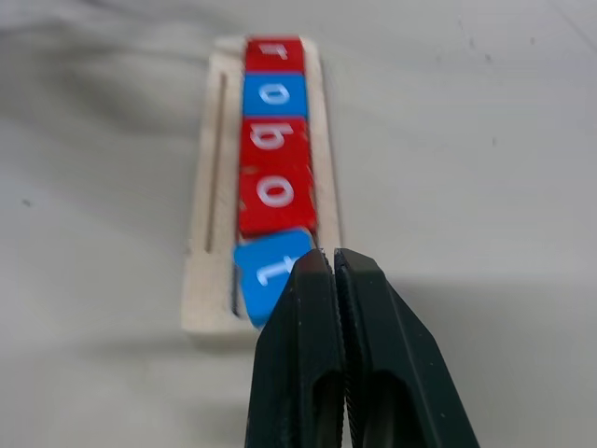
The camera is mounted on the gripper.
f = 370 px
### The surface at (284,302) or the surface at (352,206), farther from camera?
surface at (352,206)

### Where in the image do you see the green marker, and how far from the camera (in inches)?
no green marker in this image

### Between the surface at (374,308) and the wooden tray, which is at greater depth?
wooden tray

